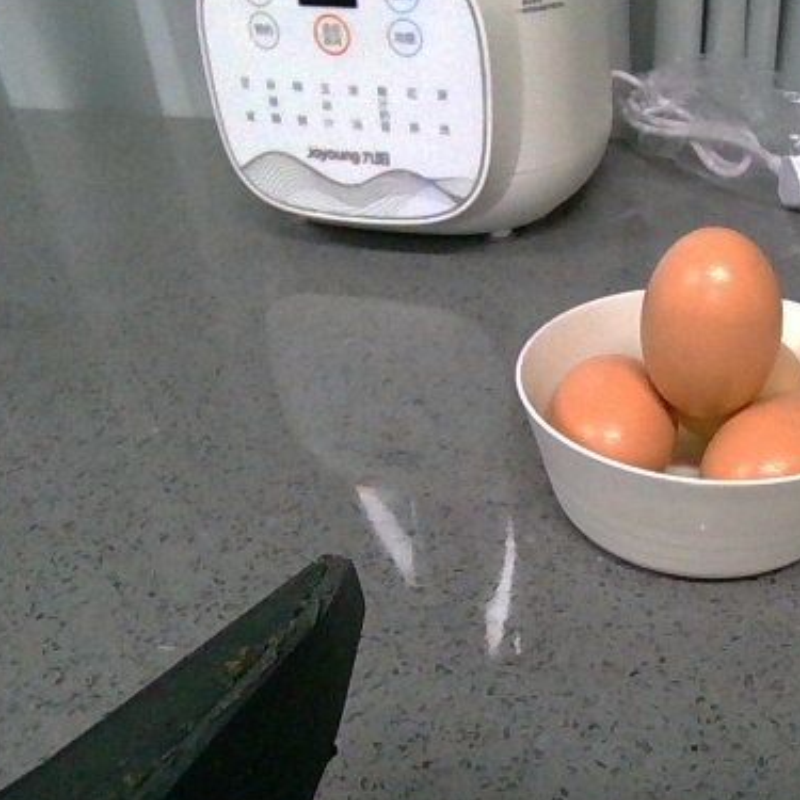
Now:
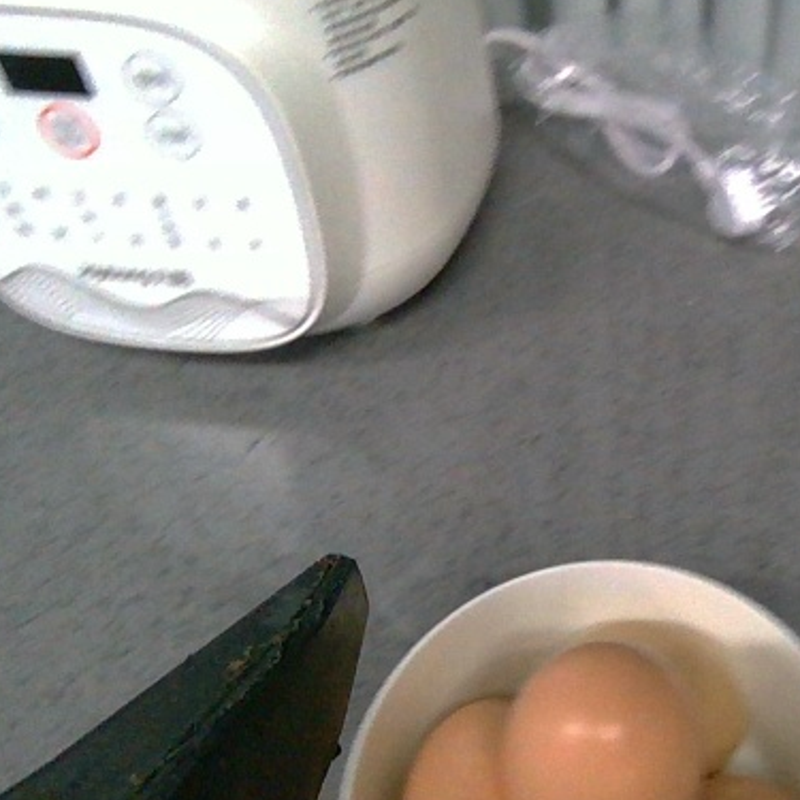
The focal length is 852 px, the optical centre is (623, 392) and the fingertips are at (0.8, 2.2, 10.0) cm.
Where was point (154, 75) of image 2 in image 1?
out of view
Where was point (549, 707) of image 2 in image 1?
[673, 272]
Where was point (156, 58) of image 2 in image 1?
out of view
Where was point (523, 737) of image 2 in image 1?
[652, 300]
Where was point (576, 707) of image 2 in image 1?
[695, 264]
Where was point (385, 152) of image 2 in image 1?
[541, 82]
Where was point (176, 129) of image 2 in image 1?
[408, 32]
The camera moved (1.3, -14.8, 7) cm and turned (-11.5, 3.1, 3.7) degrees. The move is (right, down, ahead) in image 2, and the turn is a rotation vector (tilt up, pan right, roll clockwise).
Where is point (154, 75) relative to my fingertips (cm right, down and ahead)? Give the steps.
In image 1: out of view, so can't triangulate
Depth ≈ 26.5 cm
Right of the camera ≈ -14.7 cm
Down from the camera ≈ -10.0 cm
Offset = (right, down, depth) − fingertips = (-14.7, -10.0, 26.5) − (0.8, 2.2, 10.0) = (-15.5, -12.2, 16.5) cm
Between the fingers? no
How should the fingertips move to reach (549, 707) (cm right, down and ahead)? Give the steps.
In image 1: (673, 272)
Lens distortion: small
Corrected for the turn = (673, 272) rotated by (11.5, -3.1, -3.7) degrees = (614, 89)
Parallax in y = 89 − 707 = -618 px
Pixels from centre = 89 − 392 = -303 px
Depth = (focal length × move down − pixels from centre × move ahead) ÷ parallax = (852 × (-14.8) − (-303) × 7) ÷ (-618) = (-12609.6 − (-2121)) ÷ (-618) = -10488.6 ÷ (-618) = 17.0 cm
Right of the camera = (x − centre x) × depth ÷ focal length = (549 − 623) × 17.0 ÷ 852 = -1.5 cm
Down from the camera = (y − centre y) × depth ÷ focal length = (707 − 392) × 17.0 ÷ 852 = 6.3 cm
Offset = (right, down, depth) − fingertips = (-1.5, 6.3, 17.0) − (0.8, 2.2, 10.0) = (-2.3, 4.1, 7.0) cm
Between the fingers? no
